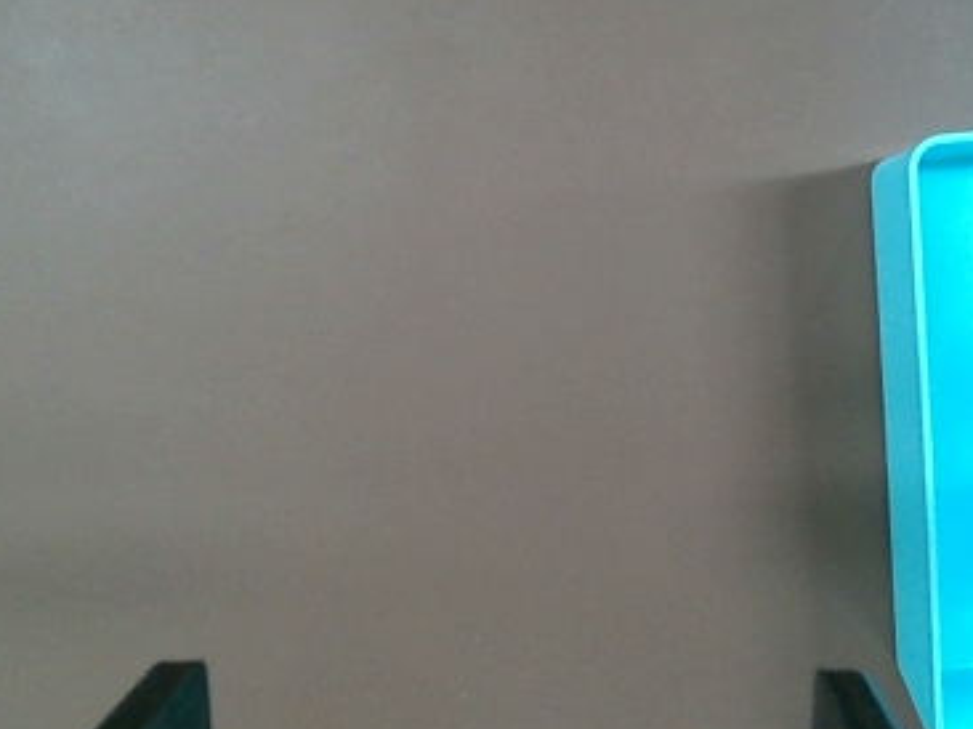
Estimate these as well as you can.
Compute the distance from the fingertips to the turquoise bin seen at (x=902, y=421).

about 41.4 centimeters

